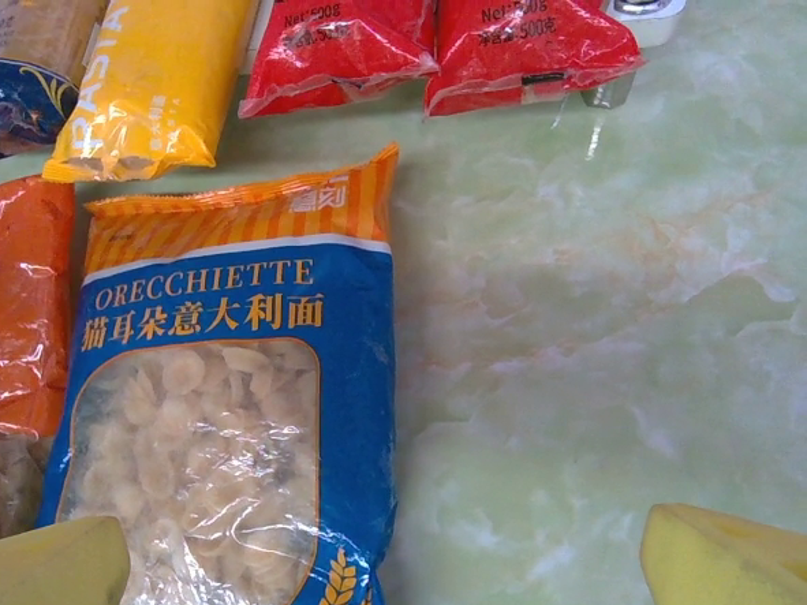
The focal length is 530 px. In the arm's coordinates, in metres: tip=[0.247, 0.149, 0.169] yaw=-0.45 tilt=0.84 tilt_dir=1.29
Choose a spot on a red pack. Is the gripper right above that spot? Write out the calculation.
Red pack: pixel (335, 53)
Spot straight below the gripper: (450, 541)
Offset right in the picture ≈ -0.026 m
Offset up in the picture ≈ 0.182 m
Picture right, in the arm's axes = (cos(yaw), sin(yaw)) = (cos(-0.45), sin(-0.45)) = (0.900, -0.435)
Picture up, in the arm's axes = (-sin(yaw), cos(yaw)) = (0.435, 0.900)
Move = offset right × picture right + offset up × picture up = -0.026 × (0.900, -0.435) + 0.182 × (0.435, 0.900) = (0.056, 0.175) m
New position = tip + move = (0.247, 0.149) + (0.056, 0.175) = (0.303, 0.324) m
Distance to move = √(0.056² + 0.175²) = 0.184 m
Lined up (within 0.02 m)? 0.184 ≥ 0.02, so no
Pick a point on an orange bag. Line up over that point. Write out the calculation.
Orange bag: pixel (2, 242)
Spot straight below the gripper: (450, 541)
Offset right in the picture ≈ -0.227 m
Offset up in the picture ≈ 0.152 m
Picture right, in the arm's axes = (cos(yaw), sin(yaw)) = (cos(-0.45), sin(-0.45)) = (0.900, -0.435)
Picture up, in the arm's axes = (-sin(yaw), cos(yaw)) = (0.435, 0.900)
Move = offset right × picture right + offset up × picture up = -0.227 × (0.900, -0.435) + 0.152 × (0.435, 0.900) = (-0.138, 0.236) m
New position = tip + move = (0.247, 0.149) + (-0.138, 0.236) = (0.109, 0.385) m
Distance to move = √((-0.138)² + 0.236²) = 0.273 m
Lined up already (within 0.02 m)? 0.273 ≥ 0.02, so no
